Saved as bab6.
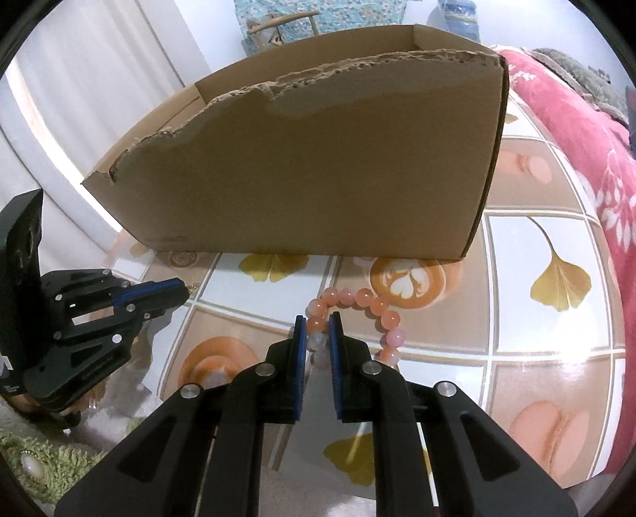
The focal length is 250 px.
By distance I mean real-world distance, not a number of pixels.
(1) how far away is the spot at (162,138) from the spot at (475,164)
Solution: 135 millimeters
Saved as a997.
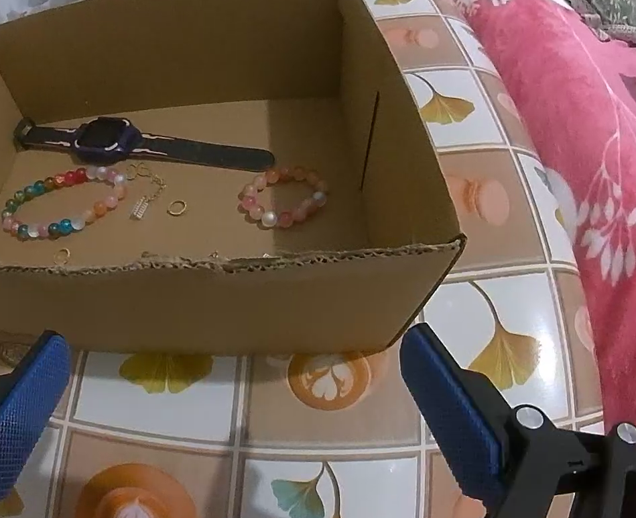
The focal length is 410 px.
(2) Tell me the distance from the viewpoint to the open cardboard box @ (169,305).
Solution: 146 millimeters
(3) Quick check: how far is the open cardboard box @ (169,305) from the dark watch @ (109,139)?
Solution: 189 millimeters
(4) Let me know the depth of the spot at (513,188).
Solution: 266 millimeters
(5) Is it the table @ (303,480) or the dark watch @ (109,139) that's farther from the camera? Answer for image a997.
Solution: the dark watch
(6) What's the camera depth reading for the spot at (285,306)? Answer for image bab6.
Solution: 142 millimeters
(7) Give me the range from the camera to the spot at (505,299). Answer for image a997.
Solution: 231 millimeters
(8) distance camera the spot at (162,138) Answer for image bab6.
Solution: 88 millimeters
